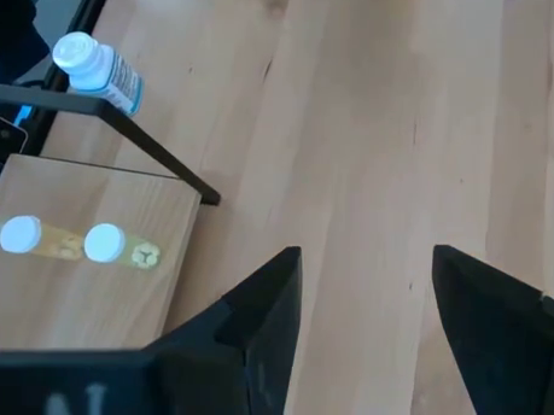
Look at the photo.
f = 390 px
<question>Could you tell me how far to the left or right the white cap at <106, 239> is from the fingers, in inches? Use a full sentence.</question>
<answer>To line the gripper up with the white cap at <106, 239>, it needs to move 6.5 inches left.</answer>
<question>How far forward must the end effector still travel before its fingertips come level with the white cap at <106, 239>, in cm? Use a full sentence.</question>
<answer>Along the tool axis, the white cap at <106, 239> sits beyond the tool tip by 14.6 centimetres.</answer>
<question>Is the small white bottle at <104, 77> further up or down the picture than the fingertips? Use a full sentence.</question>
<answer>In the picture, the small white bottle at <104, 77> appears further up.</answer>
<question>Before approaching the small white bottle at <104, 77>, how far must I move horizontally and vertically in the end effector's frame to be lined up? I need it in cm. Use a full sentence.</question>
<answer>The alignment correction needed for the small white bottle at <104, 77> in the gripper frame is 22.7 centimetres left and 3.0 centimetres up.</answer>
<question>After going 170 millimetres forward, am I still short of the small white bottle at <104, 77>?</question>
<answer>yes</answer>
